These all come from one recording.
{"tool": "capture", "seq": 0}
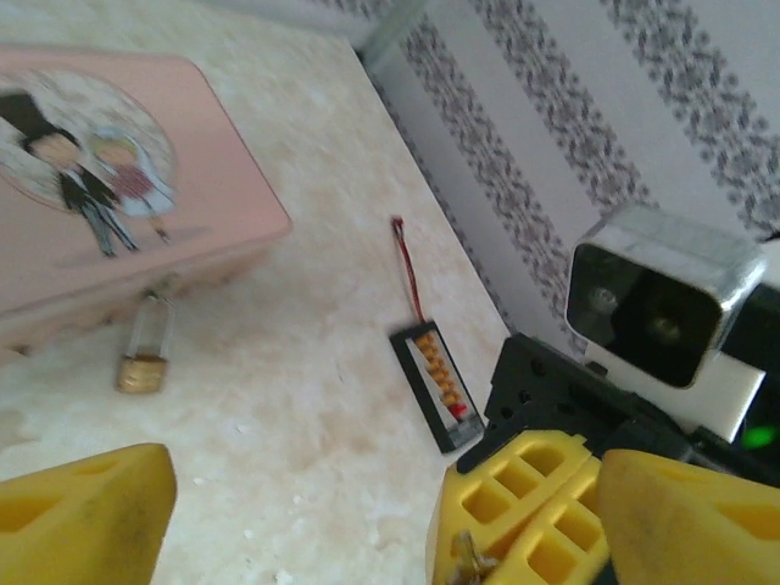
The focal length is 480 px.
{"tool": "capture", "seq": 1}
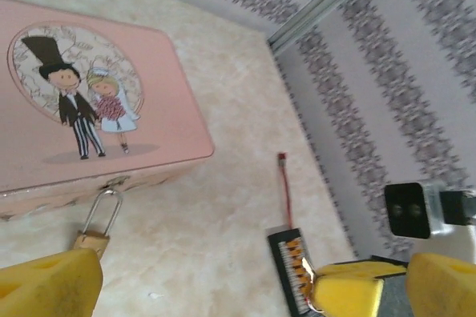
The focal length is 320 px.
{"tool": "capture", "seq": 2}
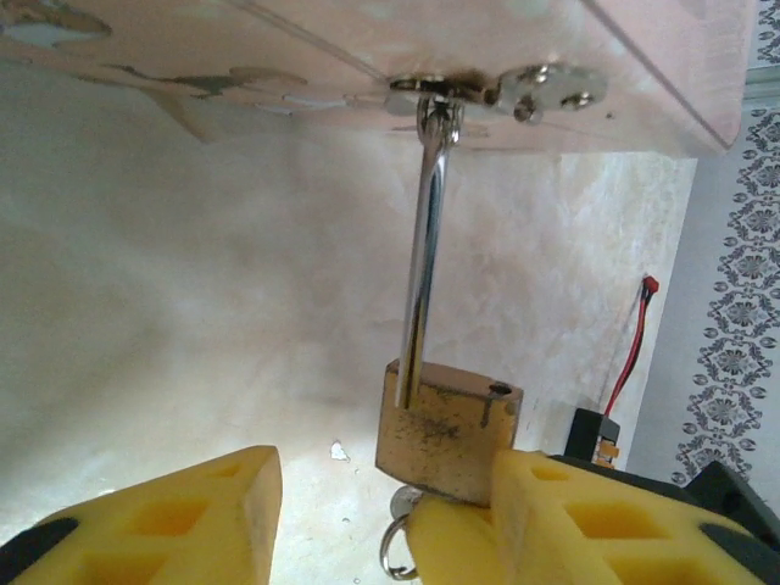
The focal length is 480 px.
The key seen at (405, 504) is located 28 millimetres from the end effector's fingertips.
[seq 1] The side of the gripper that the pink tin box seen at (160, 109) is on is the left.
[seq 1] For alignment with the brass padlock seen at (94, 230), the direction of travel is left.
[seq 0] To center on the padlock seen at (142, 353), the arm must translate left.
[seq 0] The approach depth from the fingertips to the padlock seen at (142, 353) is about 218 millimetres.
